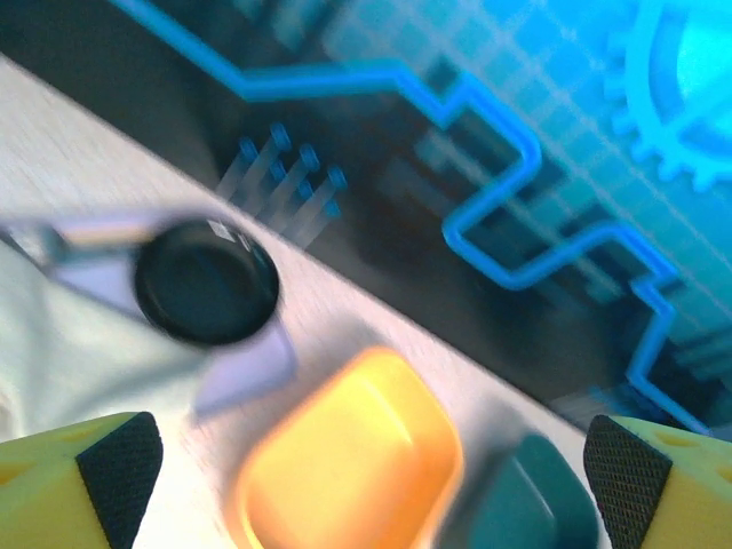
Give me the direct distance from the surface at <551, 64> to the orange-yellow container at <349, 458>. Between the surface at <551, 64> and the orange-yellow container at <349, 458>, the distance is 42.1 centimetres.
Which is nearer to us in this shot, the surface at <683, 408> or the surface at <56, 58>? Of the surface at <683, 408> and the surface at <56, 58>, the shallower in depth is the surface at <56, 58>.
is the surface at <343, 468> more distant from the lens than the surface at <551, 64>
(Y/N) Y.
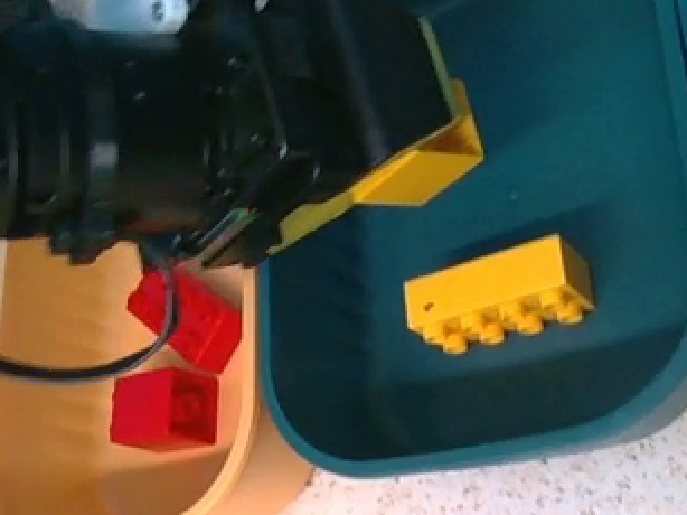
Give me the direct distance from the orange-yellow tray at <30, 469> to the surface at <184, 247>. Between the orange-yellow tray at <30, 469> and the surface at <184, 247>, the distance is 20.0 centimetres.
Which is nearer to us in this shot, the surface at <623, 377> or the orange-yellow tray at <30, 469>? Of the surface at <623, 377> and the orange-yellow tray at <30, 469>, the shallower in depth is the surface at <623, 377>.
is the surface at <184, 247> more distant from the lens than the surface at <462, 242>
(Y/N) N.
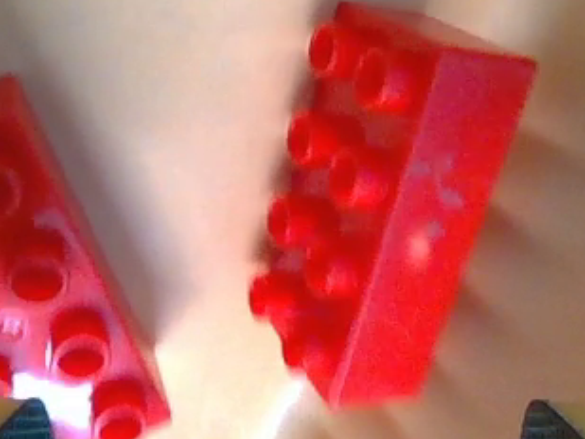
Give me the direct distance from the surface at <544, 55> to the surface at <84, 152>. Between the surface at <544, 55> and the surface at <84, 152>, the distance is 8.4 centimetres.
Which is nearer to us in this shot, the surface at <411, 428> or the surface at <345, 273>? Of the surface at <411, 428> and the surface at <345, 273>, the shallower in depth is the surface at <345, 273>.
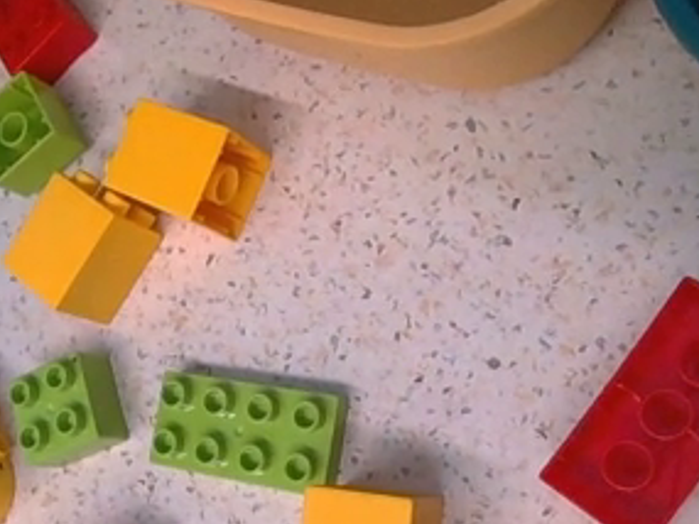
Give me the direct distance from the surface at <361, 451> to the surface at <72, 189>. Between the surface at <361, 451> and the surface at <72, 189>, the distance is 13.0 centimetres.
